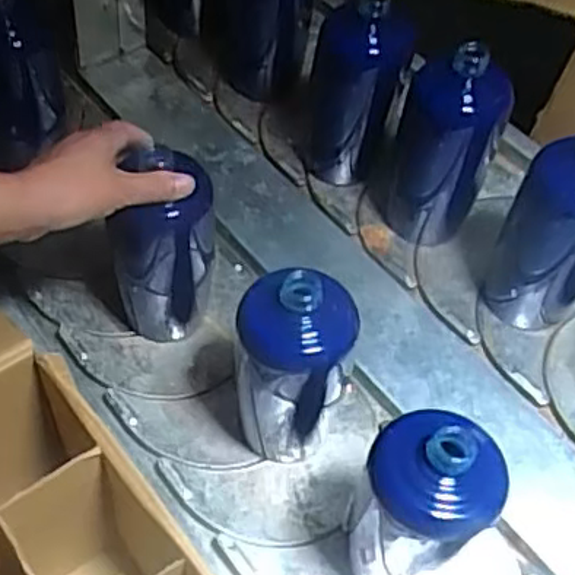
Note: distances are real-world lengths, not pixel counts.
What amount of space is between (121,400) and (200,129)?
1.012ft

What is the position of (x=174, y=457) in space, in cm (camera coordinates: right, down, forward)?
(-8.9, 13.3, 66.1)

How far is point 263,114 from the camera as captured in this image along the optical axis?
88.7cm

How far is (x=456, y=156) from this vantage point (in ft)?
2.489

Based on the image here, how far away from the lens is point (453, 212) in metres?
0.808

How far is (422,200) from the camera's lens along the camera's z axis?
2.631ft

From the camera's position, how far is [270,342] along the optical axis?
1.852 ft

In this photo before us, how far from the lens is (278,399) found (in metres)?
0.670

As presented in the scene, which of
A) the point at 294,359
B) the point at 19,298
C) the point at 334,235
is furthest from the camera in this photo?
the point at 334,235

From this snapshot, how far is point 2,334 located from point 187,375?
0.559ft

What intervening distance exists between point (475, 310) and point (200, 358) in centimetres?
24.5

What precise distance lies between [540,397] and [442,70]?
28.2 centimetres

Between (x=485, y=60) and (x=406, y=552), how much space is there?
373 millimetres

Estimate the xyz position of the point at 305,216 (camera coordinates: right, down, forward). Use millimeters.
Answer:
(16, -67, 820)

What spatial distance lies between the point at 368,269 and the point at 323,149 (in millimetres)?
139

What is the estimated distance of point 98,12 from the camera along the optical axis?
0.853 metres

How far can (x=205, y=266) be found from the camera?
2.443 feet

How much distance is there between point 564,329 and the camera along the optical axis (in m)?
0.777

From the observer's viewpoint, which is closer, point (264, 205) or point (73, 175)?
point (73, 175)

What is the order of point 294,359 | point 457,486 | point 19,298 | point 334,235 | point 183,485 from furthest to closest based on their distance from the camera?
point 334,235
point 19,298
point 183,485
point 294,359
point 457,486

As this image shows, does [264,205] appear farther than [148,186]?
Yes

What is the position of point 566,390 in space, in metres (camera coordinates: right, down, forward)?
(0.231, 0.087, 0.748)

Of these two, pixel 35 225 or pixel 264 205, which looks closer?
pixel 35 225
